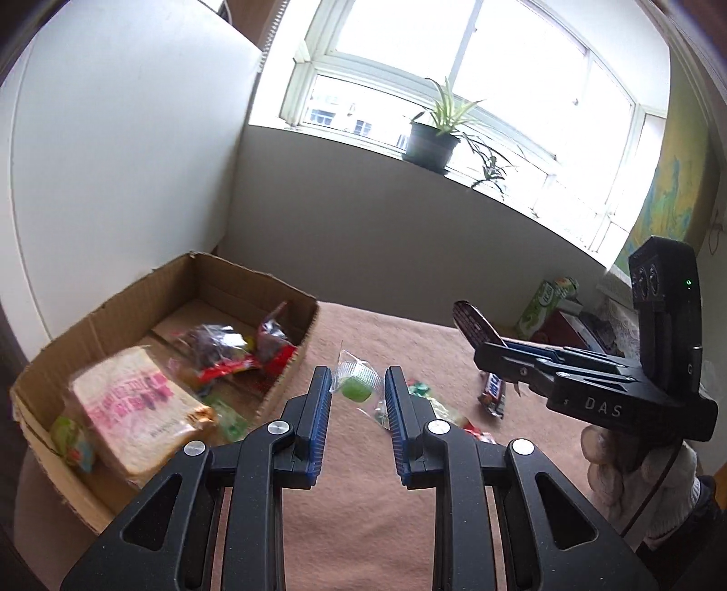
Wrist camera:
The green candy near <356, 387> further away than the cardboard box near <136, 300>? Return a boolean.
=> False
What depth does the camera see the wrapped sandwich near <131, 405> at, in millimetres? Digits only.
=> 132
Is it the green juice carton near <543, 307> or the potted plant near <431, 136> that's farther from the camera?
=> green juice carton
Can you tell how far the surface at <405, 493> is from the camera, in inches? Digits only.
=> 7.4
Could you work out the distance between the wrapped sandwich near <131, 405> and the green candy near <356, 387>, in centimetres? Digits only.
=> 15.4
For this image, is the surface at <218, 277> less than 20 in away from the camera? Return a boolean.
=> True
